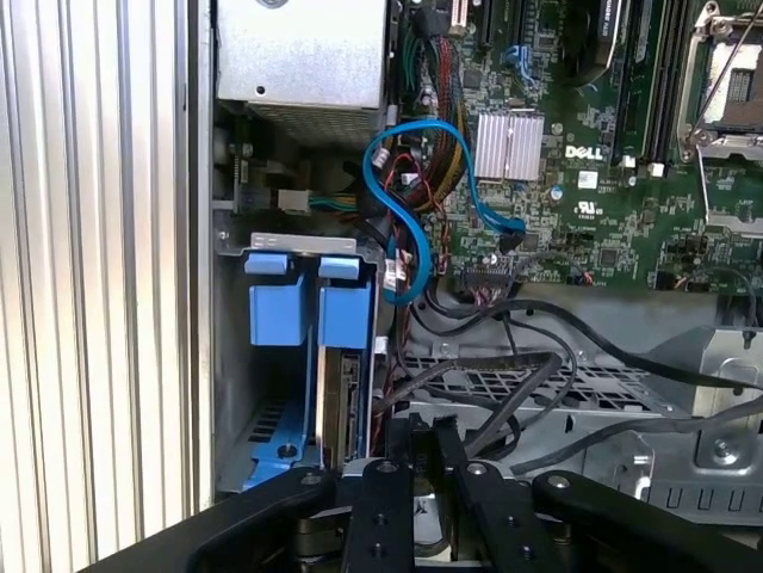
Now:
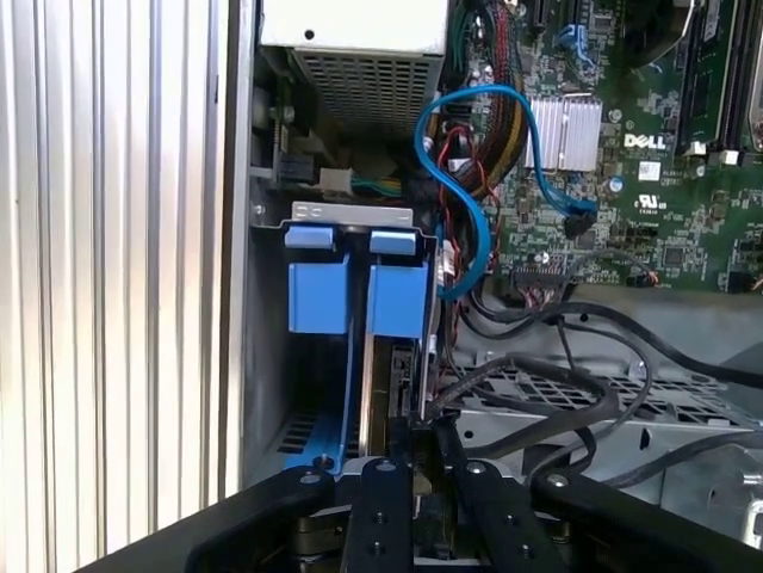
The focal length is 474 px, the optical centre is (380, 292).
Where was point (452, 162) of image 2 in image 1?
[405, 176]
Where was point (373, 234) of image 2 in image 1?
[322, 260]
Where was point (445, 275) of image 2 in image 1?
[397, 281]
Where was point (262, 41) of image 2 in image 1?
[219, 95]
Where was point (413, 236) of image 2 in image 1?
[356, 263]
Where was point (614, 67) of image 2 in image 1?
[556, 83]
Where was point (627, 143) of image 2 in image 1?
[568, 154]
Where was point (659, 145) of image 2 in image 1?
[597, 155]
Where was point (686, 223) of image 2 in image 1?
[620, 227]
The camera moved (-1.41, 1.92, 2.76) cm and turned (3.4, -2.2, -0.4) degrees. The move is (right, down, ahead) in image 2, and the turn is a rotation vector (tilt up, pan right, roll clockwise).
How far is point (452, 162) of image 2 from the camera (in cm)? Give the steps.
In image 1: (405, 176)
Lens distortion: small
Corrected for the turn = (405, 176) rotated by (-3.4, 2.2, 0.4) degrees = (424, 205)
Parallax in y = 205 − 162 = 43 px
Pixels from centre = 205 − 292 = -87 px
Depth = (focal length × move down − pixels from centre × move ahead) / parallax = (474 × 1.92 − (-87) × 2.76) / 43 = (910.08 − (-240.12)) / 43 = 1150.2 / 43 = 26.7 cm
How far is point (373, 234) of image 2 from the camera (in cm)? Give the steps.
In image 1: (322, 260)
Lens distortion: small
Corrected for the turn = (322, 260) rotated by (-3.4, 2.2, 0.4) degrees = (341, 288)
Parallax in y = 288 − 234 = 54 px
Pixels from centre = 288 − 292 = -4 px
Depth = (focal length × move down − pixels from centre × move ahead) / parallax = (474 × 1.92 − (-4) × 2.76) / 54 = (910.08 − (-11.04)) / 54 = 921.12 / 54 = 17.1 cm
